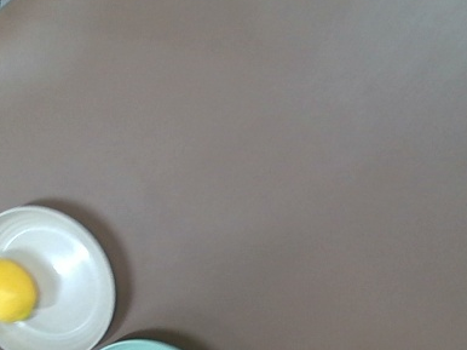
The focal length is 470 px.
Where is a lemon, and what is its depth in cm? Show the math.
Pixel: (4, 293)
Edge pixels: (3, 258), (3, 321)
Size in the image = 321 - 258 = 63 px
Actual size ≈ 7.5 cm
Depth = focal length · actual size / size in the image = 470 · 7.5 / 63 = 56.0 cm
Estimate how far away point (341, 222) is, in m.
0.51
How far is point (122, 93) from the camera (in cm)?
52.6
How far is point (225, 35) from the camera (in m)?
0.49
